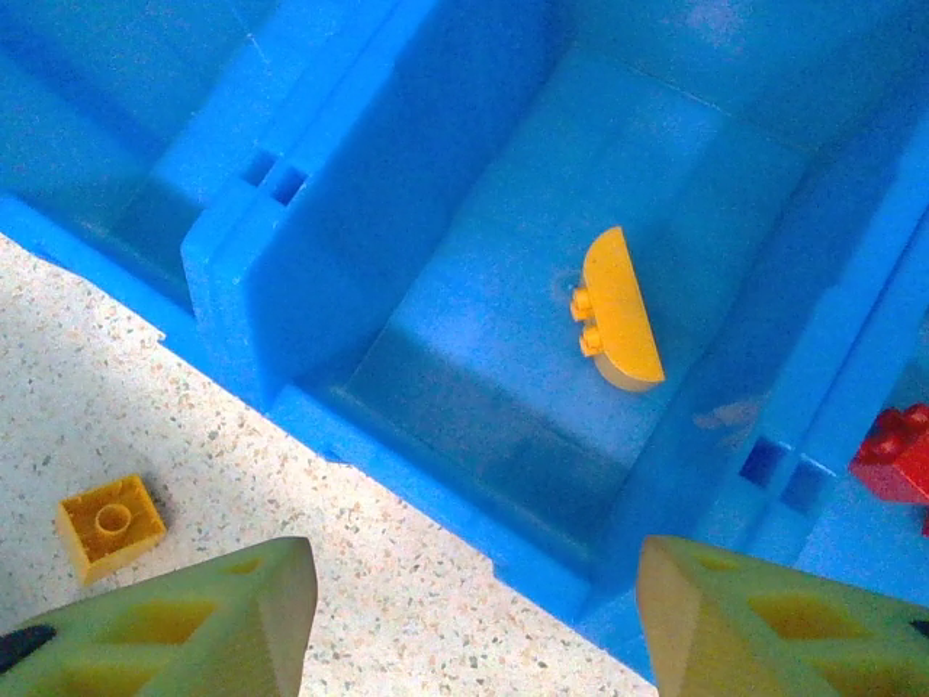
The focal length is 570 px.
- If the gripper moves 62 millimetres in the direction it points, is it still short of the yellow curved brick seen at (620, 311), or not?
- Yep.
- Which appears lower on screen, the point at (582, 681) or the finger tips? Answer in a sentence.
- The point at (582, 681) is lower in the frame.
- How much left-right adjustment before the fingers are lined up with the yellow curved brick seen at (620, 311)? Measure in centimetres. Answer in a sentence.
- Compared with the fingertips, the yellow curved brick seen at (620, 311) sits off to the side by 5.6 centimetres to the right.
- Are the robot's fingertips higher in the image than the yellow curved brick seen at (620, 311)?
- Nope.
